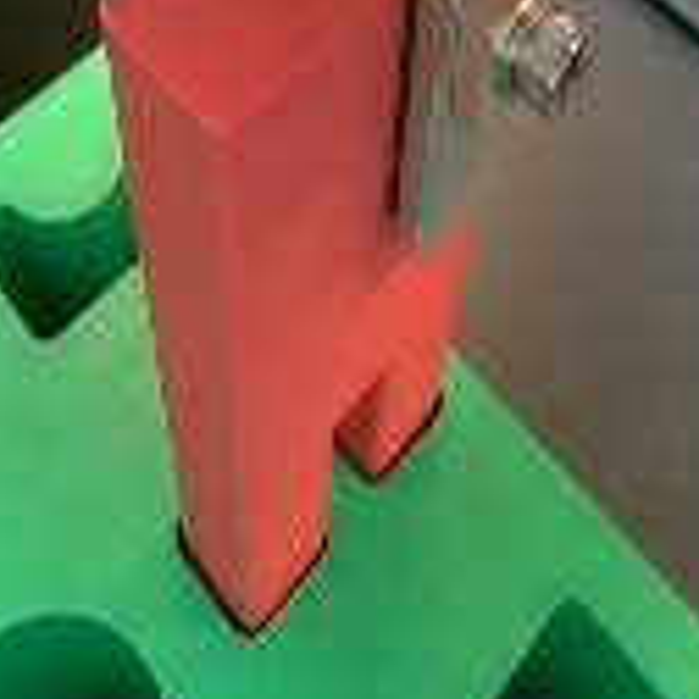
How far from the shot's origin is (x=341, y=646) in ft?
0.624

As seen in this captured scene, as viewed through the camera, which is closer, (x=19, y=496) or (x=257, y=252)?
(x=257, y=252)

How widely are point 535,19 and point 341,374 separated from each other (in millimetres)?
64

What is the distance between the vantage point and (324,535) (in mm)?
194

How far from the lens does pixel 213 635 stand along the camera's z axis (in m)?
0.189

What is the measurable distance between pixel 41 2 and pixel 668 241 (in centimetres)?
22.3

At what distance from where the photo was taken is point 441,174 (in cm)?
13.1

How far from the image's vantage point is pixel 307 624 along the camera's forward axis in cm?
19.2

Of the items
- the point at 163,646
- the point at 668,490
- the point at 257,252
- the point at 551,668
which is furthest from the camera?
the point at 668,490

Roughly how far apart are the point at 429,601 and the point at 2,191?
5.51 inches

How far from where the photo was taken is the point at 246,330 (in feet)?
0.413

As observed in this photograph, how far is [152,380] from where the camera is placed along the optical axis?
0.699 feet

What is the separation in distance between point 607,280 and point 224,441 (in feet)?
0.625

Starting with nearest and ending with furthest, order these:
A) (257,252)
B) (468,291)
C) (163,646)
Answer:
(257,252), (163,646), (468,291)

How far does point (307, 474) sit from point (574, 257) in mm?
163

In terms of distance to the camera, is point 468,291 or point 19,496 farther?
point 468,291

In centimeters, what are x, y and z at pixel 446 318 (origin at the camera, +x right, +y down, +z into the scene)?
(2.1, -0.5, 18.7)

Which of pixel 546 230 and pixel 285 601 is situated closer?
pixel 285 601

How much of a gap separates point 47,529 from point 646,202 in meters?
0.222

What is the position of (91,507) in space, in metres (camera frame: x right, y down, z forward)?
(-0.059, 0.027, 0.199)

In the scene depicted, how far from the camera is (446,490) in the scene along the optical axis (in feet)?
0.680

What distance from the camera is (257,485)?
0.154 m

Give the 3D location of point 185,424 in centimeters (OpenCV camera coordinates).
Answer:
(-2.9, 1.0, 15.4)
